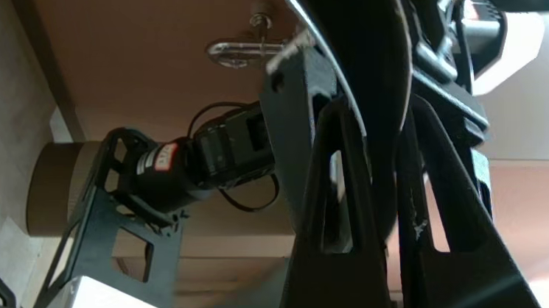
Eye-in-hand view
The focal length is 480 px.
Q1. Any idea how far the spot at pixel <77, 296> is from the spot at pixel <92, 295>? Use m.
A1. 0.016 m.

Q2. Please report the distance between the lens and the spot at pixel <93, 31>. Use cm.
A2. 125.2 cm.

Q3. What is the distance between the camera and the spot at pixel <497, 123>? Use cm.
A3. 148.8 cm.

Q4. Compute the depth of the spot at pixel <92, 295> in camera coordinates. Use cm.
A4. 51.5 cm.

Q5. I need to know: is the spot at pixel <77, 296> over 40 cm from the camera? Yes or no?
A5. Yes.

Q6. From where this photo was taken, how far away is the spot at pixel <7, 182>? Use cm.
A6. 121.2 cm.

